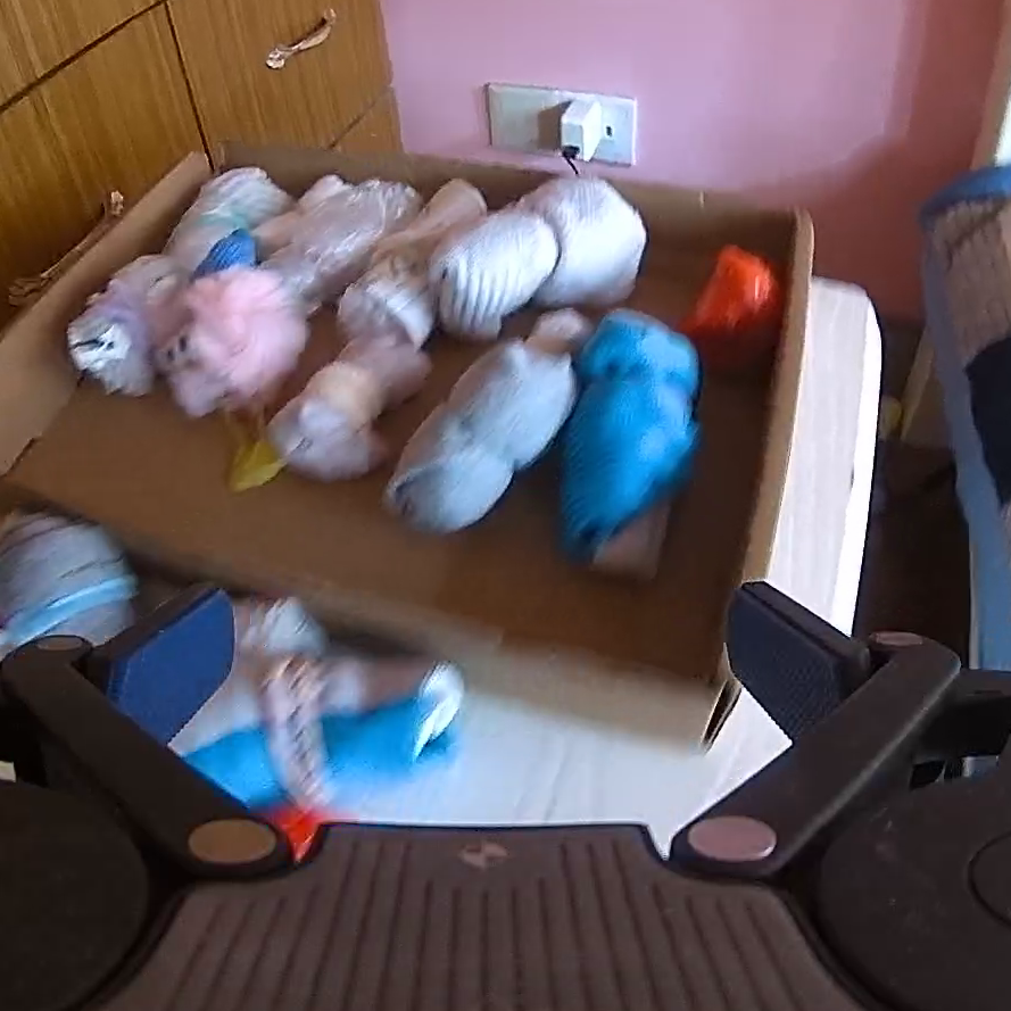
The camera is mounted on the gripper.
Prompt: Does the big blue knitted roll near (629,437) fit in 6 centimeters of space side to side? Write 1 for yes and 0 for no.
Response: 1

Prompt: Next: the big blue knitted roll near (629,437) or the pink fluffy toy near (243,334), which is closer to the camera?
Response: It's the big blue knitted roll.

Prompt: Please give distance of the pink fluffy toy near (243,334) from the big blue knitted roll near (629,437). Answer in cm.
Response: Roughly 16.1 centimeters in a straight line.

